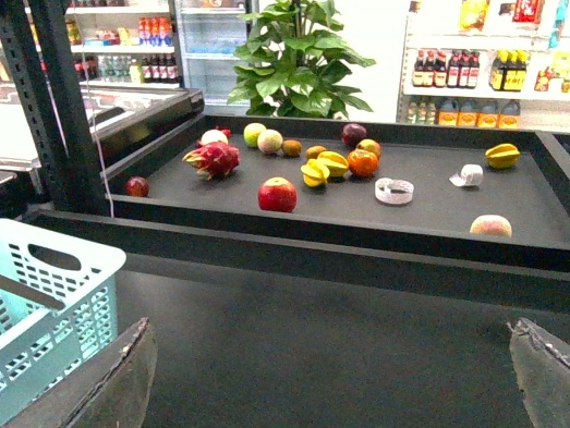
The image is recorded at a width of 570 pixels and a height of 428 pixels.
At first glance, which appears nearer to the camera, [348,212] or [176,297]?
[176,297]

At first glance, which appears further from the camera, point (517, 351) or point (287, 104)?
point (287, 104)

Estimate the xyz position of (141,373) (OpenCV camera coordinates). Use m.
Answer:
(-0.030, 0.033, 0.088)

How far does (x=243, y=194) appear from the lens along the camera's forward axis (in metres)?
1.135

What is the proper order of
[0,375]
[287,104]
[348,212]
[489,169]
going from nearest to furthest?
1. [0,375]
2. [348,212]
3. [489,169]
4. [287,104]

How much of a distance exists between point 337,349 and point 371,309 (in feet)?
0.371

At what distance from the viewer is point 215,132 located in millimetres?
1363

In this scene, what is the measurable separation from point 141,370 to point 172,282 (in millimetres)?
752

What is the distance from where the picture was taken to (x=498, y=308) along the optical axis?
2.400 ft

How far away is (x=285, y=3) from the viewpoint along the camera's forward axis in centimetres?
217.0

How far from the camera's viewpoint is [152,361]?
0.095 metres

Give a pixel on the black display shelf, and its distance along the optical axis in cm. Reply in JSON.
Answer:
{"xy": [429, 210], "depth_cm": 105.6}

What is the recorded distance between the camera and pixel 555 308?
718 mm

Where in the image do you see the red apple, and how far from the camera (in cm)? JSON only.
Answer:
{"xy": [278, 194], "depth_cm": 101.2}

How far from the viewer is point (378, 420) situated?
54.8 cm

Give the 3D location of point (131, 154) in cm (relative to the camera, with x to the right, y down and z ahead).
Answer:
(-43.9, -17.1, 124.9)

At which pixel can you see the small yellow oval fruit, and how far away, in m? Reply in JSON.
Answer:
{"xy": [502, 156], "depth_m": 1.279}

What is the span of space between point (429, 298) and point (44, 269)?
62.4 cm

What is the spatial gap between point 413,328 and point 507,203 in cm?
57.7

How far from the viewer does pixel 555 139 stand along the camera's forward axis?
4.360 feet
